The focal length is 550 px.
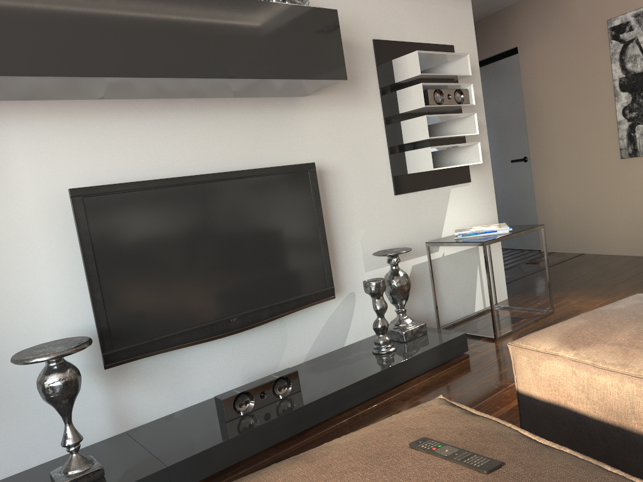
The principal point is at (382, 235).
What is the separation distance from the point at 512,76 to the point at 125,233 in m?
4.56

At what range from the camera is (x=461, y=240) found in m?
3.19

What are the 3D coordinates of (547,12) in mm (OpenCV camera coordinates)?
(1545, -2081, 5146)

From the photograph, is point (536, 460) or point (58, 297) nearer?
point (536, 460)

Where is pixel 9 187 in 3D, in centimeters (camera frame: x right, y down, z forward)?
(-136, -17, 202)

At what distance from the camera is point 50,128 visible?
2.11 m

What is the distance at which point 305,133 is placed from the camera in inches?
113

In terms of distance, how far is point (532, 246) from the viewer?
589 centimetres

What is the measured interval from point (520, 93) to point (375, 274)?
3.33m

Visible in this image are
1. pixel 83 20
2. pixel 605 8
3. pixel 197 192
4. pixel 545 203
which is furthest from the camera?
pixel 545 203

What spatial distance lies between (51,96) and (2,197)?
0.41 metres

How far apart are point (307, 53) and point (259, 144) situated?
521 millimetres

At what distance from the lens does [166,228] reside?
2.26m

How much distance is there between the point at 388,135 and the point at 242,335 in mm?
1413

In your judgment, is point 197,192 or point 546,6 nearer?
point 197,192

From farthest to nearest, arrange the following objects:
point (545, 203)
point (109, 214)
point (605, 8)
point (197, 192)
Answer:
point (545, 203) > point (605, 8) > point (197, 192) > point (109, 214)

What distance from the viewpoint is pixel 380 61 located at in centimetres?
320

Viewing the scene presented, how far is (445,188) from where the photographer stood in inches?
140

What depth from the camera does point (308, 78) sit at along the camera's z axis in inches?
95.7

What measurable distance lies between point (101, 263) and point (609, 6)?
439cm

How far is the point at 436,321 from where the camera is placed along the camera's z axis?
11.2ft

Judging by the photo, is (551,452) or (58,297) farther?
(58,297)

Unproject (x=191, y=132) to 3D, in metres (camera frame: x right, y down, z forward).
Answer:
(-0.85, -0.46, 2.47)
